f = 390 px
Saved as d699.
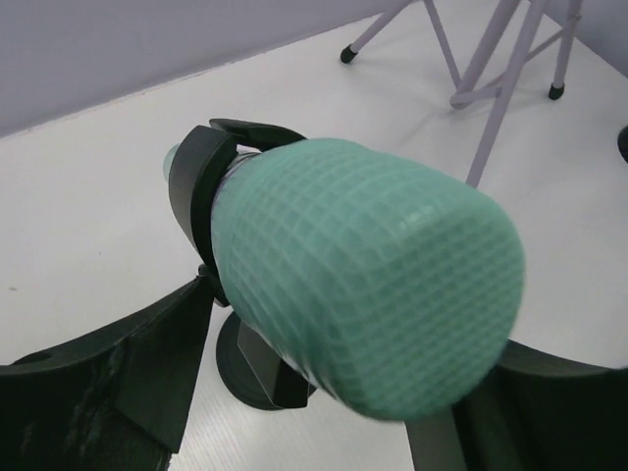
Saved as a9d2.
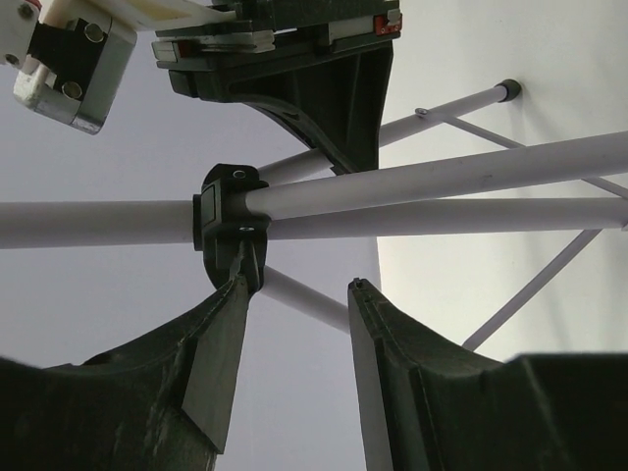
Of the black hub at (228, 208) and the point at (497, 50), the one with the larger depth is the point at (497, 50).
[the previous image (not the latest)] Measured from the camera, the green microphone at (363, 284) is 6 cm away.
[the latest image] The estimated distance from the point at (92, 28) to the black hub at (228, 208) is 7 cm.
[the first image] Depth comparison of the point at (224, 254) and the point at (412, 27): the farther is the point at (412, 27).
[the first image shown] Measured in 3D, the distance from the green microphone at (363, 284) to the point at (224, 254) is 4 cm.
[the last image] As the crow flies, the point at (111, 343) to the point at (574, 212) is 59 cm.
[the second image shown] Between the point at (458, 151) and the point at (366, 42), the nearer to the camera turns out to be the point at (366, 42).
